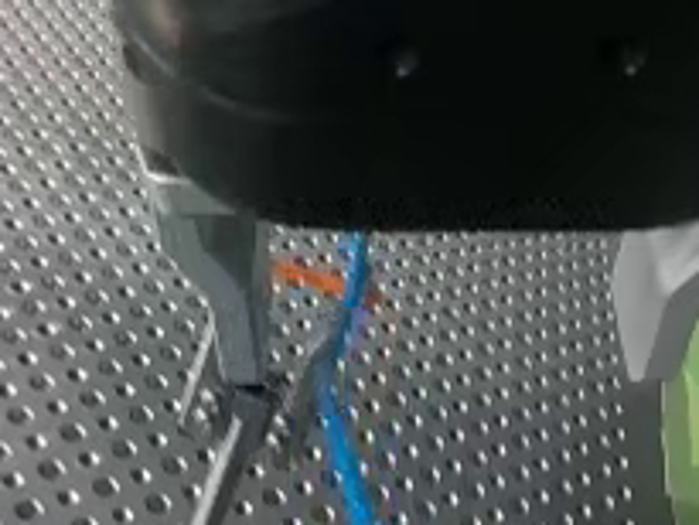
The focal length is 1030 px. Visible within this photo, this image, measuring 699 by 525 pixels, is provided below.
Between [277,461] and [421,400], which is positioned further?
[421,400]

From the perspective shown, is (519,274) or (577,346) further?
(519,274)

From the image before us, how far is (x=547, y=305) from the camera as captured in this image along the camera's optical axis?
564 millimetres

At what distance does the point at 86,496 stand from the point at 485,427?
183 millimetres

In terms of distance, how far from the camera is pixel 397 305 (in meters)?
0.522

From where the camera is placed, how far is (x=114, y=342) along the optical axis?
1.433 ft

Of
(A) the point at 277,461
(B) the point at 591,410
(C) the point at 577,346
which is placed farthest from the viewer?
(C) the point at 577,346

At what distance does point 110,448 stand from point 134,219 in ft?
0.504

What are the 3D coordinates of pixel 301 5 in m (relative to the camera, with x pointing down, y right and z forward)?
(-0.019, -0.004, 0.078)

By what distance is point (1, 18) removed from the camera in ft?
2.076

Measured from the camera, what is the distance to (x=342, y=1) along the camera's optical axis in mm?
77

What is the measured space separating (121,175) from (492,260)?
0.208 m

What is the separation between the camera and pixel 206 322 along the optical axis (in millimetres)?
469

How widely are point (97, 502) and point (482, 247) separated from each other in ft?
0.969

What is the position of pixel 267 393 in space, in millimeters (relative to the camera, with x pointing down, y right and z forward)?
(32, -20, 254)

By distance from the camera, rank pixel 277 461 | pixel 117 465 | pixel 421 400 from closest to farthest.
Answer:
pixel 117 465, pixel 277 461, pixel 421 400

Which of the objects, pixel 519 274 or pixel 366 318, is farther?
pixel 519 274

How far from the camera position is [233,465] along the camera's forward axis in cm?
27.0

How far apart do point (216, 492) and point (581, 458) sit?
23.8cm

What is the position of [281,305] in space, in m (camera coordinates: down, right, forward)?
(0.020, -0.033, 0.493)

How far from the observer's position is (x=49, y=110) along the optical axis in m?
0.567

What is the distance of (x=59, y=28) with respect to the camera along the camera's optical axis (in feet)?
2.116

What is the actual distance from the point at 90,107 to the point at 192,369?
0.707 feet
